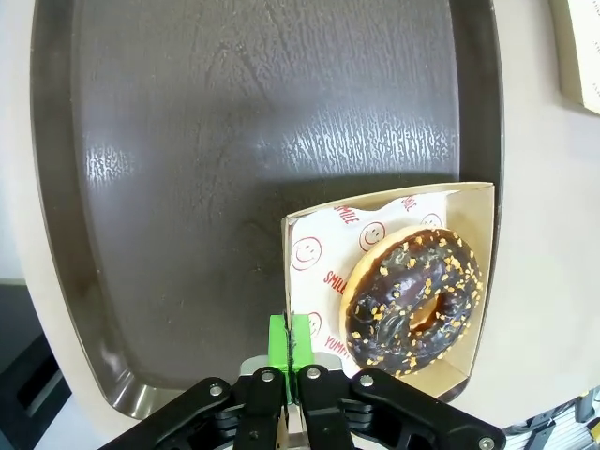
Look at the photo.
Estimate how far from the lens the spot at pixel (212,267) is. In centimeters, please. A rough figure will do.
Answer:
22
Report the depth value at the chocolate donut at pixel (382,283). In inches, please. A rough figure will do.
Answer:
6
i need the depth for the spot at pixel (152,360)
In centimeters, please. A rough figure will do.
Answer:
24
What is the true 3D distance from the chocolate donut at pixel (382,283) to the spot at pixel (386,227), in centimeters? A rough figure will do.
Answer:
3
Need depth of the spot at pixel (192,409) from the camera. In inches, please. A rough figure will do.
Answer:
3
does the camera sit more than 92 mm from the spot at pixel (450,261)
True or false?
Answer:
true
